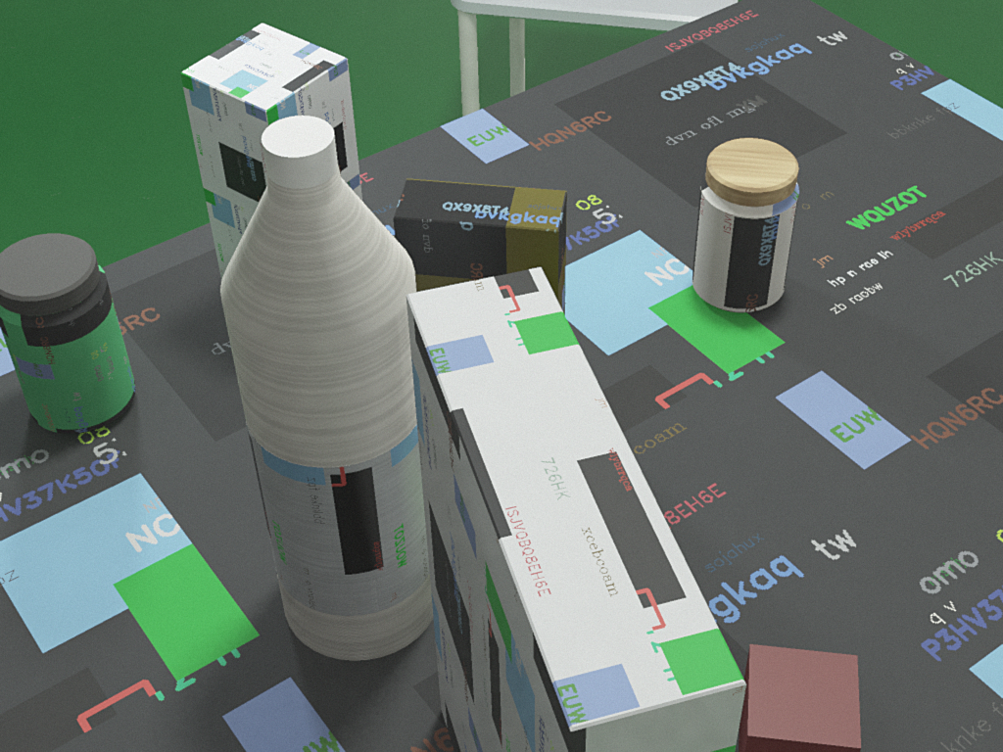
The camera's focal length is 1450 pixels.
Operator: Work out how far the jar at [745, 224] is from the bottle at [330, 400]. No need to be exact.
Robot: 38cm
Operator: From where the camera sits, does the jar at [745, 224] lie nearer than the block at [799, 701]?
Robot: No
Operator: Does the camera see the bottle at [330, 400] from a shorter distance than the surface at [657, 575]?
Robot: No
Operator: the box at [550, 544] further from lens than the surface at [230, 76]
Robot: No
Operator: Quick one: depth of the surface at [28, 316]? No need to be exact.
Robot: 84cm
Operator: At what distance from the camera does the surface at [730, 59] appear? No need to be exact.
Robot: 122cm
